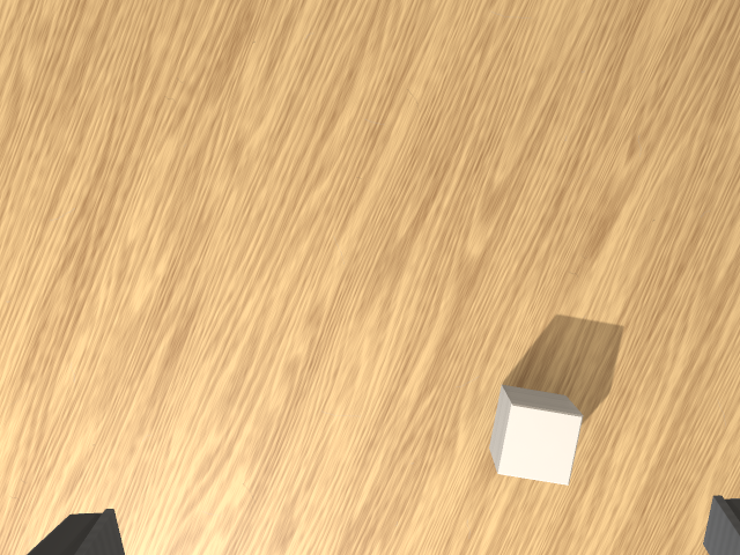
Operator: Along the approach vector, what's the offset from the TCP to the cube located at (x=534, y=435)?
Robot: 20 centimeters
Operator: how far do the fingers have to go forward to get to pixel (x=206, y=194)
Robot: 28 centimeters
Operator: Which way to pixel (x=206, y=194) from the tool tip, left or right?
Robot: Left
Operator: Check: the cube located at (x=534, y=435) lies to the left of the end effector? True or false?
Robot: False
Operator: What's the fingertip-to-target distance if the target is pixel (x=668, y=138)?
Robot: 33 centimeters
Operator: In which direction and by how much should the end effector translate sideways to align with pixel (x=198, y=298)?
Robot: Left 14 centimeters
